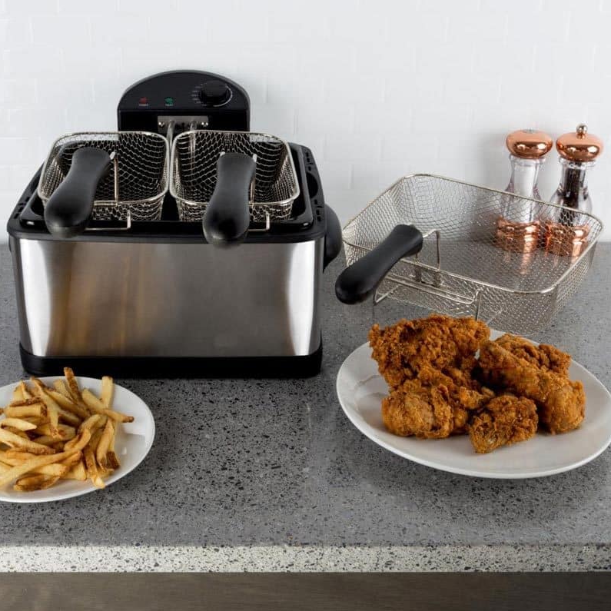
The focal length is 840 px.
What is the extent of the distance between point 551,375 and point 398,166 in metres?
0.67

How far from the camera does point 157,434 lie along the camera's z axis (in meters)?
1.02

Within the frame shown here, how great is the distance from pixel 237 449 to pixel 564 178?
83 cm

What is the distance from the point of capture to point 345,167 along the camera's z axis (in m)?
1.55

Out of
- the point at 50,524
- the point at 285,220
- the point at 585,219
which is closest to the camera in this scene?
the point at 50,524

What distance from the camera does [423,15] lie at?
56.7 inches

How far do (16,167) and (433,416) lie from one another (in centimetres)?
95

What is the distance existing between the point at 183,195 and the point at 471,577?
2.06ft

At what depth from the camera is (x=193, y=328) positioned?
1085mm

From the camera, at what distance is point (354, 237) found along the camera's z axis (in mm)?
1425

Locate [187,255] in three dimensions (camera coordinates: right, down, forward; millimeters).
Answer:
(-144, -61, 1031)

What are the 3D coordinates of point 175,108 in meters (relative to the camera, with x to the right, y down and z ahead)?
(-0.21, -0.32, 1.38)

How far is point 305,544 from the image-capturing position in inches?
34.0

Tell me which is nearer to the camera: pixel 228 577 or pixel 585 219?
pixel 228 577

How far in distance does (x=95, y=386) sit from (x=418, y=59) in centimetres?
82

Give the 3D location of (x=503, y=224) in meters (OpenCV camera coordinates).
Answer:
(0.35, -0.14, 1.49)

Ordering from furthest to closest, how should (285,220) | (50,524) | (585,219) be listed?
(585,219) → (285,220) → (50,524)

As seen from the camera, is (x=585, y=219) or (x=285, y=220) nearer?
(x=285, y=220)

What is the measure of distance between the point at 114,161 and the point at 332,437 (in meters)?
0.47

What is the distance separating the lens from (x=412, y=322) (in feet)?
3.47

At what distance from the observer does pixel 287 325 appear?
3.57 feet

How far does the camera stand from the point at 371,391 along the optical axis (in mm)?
1059

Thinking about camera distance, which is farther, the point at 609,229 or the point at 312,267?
the point at 609,229
